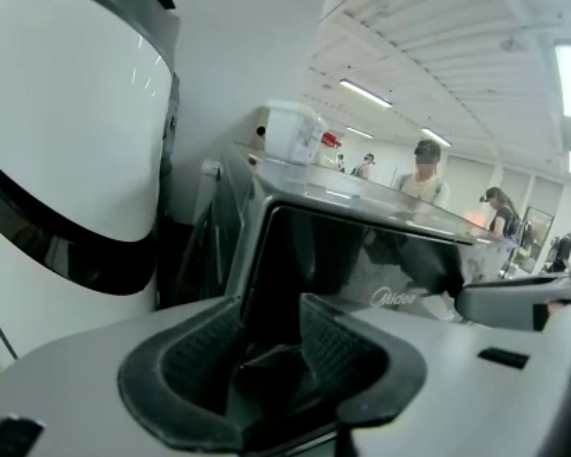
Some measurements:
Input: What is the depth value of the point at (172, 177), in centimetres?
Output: approx. 131.5 centimetres
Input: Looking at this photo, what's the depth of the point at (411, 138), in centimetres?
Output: approx. 493.8 centimetres
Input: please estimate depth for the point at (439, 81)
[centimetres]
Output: approx. 236.6 centimetres
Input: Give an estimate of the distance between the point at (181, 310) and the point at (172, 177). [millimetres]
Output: approx. 1481 millimetres
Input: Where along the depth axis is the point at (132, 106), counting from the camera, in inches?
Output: approx. 7.8 inches
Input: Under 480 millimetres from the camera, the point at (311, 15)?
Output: no
